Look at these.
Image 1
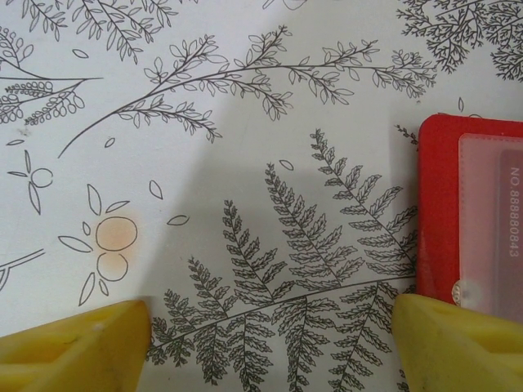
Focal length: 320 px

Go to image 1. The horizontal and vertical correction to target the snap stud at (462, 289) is 6 cm to the right and 1 cm up.
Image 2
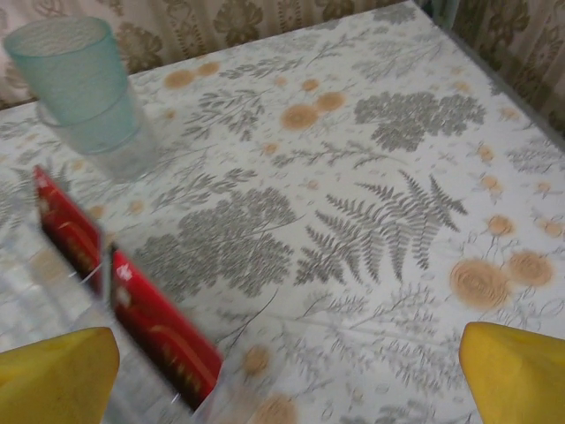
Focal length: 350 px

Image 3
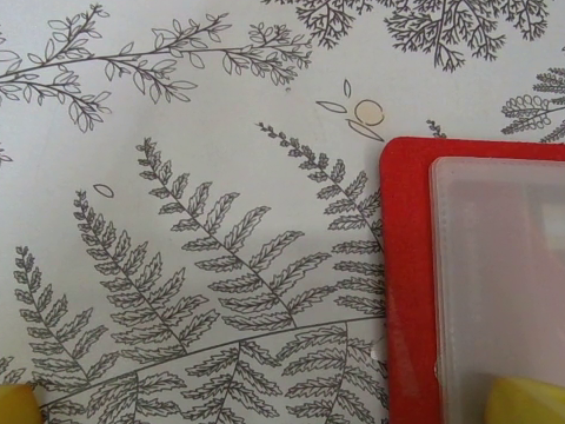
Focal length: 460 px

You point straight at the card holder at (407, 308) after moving 3 cm to the right and 1 cm up.
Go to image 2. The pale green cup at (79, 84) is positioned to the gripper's left.
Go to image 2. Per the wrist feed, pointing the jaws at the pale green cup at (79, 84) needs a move up.
